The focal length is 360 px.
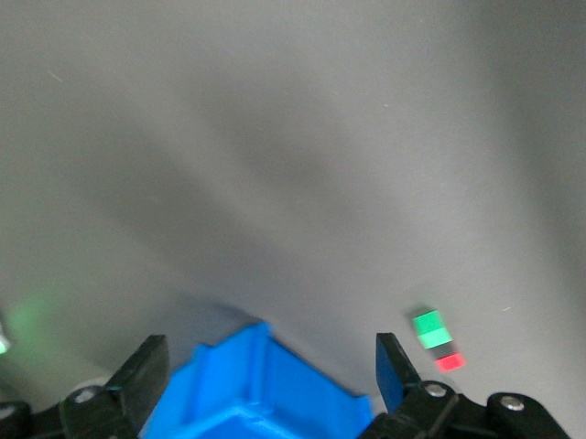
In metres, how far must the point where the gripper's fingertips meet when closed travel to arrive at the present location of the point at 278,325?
0.400

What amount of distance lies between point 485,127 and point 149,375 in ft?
1.291

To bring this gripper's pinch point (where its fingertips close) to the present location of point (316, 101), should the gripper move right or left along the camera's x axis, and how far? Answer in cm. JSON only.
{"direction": "right", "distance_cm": 3.2}

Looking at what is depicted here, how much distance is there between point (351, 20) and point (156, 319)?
0.486 meters

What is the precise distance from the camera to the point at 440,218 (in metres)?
0.442

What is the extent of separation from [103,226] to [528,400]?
0.478 m

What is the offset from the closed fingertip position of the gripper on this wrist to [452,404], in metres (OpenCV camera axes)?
(0.054, -0.011, -0.066)

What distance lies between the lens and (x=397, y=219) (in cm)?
44.5

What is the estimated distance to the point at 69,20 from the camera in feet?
1.081

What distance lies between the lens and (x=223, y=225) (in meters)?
0.453

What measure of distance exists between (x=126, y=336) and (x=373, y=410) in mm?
474

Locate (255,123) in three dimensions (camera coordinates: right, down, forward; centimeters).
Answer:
(-4.3, -10.8, 38.1)

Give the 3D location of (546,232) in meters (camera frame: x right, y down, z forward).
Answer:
(0.322, 0.012, 0.452)

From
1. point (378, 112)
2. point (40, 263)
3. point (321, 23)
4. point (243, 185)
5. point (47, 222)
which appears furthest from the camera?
point (40, 263)

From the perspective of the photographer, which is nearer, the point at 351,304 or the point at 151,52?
the point at 151,52

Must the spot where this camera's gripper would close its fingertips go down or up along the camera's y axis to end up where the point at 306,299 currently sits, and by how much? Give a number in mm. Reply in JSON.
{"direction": "down", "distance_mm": 50}

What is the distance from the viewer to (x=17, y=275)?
50.3cm

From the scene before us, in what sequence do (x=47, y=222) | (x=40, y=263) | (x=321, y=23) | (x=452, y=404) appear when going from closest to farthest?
(x=452, y=404) < (x=321, y=23) < (x=47, y=222) < (x=40, y=263)

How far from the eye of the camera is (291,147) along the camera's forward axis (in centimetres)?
39.5

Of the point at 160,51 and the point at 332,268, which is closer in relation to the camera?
the point at 160,51

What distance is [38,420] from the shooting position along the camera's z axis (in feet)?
0.340

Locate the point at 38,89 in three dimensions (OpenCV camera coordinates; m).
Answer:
(-0.266, -0.139, 0.363)

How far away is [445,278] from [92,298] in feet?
1.692

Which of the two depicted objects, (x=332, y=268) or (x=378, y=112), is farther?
(x=332, y=268)

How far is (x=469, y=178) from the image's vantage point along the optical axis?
0.413 m

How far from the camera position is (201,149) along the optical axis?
398 millimetres

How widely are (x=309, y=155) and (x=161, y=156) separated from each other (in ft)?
0.551
